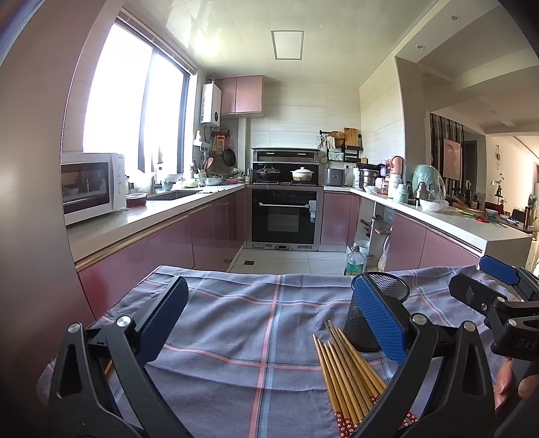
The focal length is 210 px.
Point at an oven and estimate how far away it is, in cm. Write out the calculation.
Location: (285, 219)
Endpoints: (247, 216), (321, 219)
Size in the image = √((321 − 247)² + (219 − 216)²) = 74 px
Actual size ≈ 85.9 cm
Distance = focal length × actual size ÷ size in the image = 210 × 85.9 ÷ 74 = 243.8 cm
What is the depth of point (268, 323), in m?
0.309
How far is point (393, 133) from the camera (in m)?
1.674
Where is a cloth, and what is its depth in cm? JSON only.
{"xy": [236, 368], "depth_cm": 21.4}
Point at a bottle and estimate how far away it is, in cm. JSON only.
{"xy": [356, 262], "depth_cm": 171.3}
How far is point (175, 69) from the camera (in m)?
1.651
